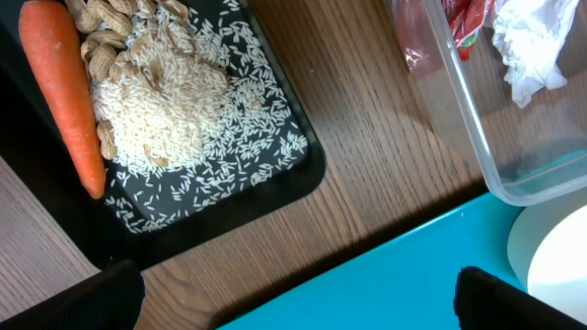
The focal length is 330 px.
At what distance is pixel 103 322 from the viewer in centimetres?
7.9

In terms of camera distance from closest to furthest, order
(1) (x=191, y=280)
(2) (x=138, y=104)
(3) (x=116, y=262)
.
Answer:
(2) (x=138, y=104)
(3) (x=116, y=262)
(1) (x=191, y=280)

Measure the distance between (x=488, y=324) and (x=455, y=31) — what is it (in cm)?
19.2

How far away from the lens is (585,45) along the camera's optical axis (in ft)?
0.772

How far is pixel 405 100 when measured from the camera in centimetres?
24.7

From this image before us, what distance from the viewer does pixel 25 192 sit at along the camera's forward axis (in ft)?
0.876

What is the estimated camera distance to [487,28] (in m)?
0.228

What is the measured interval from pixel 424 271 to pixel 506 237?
0.251 ft

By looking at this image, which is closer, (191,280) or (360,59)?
(360,59)

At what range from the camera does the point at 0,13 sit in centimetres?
22.1

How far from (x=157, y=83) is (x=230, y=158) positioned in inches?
2.90

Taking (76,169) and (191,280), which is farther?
(191,280)

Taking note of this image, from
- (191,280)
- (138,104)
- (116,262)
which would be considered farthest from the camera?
(191,280)

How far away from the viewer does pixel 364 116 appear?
25.1 cm

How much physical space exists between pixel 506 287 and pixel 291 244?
220 mm

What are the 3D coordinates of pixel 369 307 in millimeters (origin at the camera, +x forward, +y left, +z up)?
(305, -71, -133)

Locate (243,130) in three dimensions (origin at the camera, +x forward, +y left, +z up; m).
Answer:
(0.248, 0.037, 0.026)

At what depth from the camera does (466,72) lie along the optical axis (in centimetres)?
24.0

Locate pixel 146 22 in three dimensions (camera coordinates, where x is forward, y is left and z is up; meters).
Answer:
(0.218, 0.098, 0.095)

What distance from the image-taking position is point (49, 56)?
203mm

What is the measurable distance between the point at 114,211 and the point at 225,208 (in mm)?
91

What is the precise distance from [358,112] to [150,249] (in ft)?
0.646

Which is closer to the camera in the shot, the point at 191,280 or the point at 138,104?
the point at 138,104
